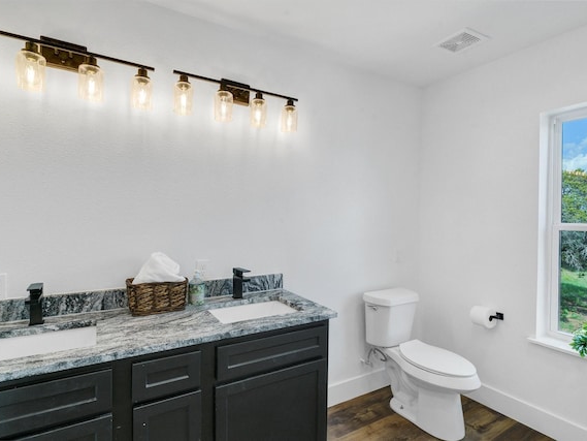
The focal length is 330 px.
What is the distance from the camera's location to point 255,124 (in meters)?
2.04

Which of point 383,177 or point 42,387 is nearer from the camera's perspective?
point 42,387

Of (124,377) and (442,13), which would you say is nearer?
(124,377)

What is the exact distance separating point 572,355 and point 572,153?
4.31ft

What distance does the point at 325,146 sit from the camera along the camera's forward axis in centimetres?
245

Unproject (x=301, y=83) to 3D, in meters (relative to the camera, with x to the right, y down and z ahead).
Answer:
(0.06, -0.98, 2.32)

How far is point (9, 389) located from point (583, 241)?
10.1ft

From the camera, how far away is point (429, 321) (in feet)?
9.70

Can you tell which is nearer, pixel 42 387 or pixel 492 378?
pixel 42 387

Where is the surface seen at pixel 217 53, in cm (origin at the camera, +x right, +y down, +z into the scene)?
(-47, -103, 199)

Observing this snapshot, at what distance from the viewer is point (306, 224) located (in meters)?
2.37

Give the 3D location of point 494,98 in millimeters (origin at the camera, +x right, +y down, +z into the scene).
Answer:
(1512, -917, 2517)

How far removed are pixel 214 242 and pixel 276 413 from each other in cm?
100

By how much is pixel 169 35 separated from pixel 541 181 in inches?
101

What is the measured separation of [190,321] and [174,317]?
106 millimetres

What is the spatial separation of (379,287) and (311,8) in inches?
81.6

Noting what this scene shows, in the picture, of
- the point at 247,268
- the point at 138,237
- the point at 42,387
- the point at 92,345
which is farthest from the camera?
the point at 247,268

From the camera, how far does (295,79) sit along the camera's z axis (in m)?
2.29

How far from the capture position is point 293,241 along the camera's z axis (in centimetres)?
231

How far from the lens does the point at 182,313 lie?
1688mm

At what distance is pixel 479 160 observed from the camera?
8.58ft

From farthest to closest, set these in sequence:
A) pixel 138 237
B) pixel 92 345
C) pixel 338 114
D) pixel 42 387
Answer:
1. pixel 338 114
2. pixel 138 237
3. pixel 92 345
4. pixel 42 387

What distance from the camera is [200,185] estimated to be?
6.40ft
